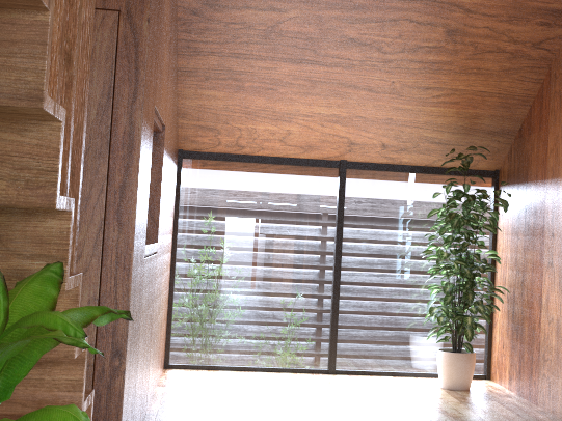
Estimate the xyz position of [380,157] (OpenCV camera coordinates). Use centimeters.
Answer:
(73, -39, 670)

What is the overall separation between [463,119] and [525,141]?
1.47ft

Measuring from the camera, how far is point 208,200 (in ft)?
22.0

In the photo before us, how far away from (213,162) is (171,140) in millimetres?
958

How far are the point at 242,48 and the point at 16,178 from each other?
400 cm

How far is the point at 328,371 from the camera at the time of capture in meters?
6.70

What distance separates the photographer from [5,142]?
73.7 inches

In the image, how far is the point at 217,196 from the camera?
264 inches

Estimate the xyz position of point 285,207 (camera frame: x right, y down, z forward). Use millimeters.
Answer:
(32, -20, 6734)

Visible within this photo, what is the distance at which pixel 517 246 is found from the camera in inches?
248

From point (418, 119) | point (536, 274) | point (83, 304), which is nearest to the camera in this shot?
point (83, 304)

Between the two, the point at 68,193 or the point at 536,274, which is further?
the point at 536,274

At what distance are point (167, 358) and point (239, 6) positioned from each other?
8.55 feet

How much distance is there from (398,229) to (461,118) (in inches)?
39.2

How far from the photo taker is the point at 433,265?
6300mm

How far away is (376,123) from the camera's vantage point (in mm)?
6367

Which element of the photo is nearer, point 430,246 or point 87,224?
point 87,224

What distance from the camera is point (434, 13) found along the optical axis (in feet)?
17.9

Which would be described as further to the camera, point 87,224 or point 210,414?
point 210,414

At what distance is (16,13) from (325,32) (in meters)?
4.06

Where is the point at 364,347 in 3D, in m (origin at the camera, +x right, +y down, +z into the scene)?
(0.61, 1.00, 6.75)

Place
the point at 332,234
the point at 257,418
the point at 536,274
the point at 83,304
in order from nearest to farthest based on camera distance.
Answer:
the point at 83,304
the point at 257,418
the point at 536,274
the point at 332,234

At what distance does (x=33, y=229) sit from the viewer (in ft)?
6.80
